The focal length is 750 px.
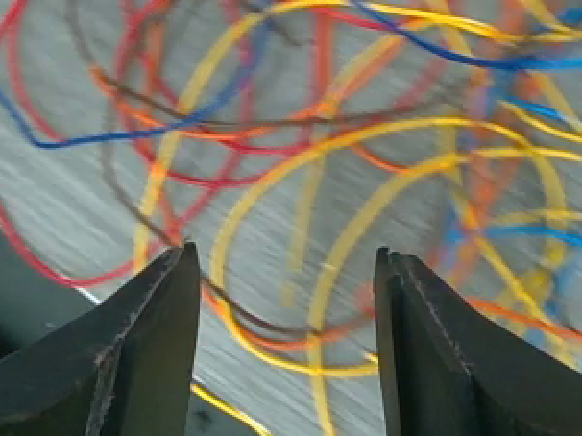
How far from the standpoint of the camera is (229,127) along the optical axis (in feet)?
0.80

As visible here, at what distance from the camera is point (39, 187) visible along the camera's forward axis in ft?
0.86

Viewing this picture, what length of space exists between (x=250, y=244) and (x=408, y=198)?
5.3 centimetres

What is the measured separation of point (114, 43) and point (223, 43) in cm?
3.8

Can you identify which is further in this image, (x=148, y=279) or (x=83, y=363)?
(x=148, y=279)

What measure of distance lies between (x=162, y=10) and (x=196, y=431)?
149 mm

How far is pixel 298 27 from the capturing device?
0.783 feet

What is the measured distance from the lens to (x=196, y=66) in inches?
9.70

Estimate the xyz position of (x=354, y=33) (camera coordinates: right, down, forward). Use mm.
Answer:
(20, -58, 235)

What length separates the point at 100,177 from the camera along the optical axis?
256 mm

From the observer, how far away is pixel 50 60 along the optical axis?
0.26 metres

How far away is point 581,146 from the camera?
22.5 centimetres

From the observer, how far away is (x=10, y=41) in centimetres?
25.8

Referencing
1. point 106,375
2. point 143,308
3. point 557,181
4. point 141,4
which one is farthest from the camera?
point 141,4

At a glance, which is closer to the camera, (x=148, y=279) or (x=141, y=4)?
(x=148, y=279)

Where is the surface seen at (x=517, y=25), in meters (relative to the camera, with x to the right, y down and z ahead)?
(0.069, -0.059, 0.226)

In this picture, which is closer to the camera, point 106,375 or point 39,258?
point 106,375

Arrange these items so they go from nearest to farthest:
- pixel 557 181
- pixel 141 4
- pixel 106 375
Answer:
1. pixel 106 375
2. pixel 557 181
3. pixel 141 4

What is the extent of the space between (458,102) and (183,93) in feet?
0.29

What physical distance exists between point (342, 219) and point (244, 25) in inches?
2.77

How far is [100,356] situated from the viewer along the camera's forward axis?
92 millimetres

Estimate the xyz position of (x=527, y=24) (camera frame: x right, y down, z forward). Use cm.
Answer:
(7.2, -5.9, 22.5)

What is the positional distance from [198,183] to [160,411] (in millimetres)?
144
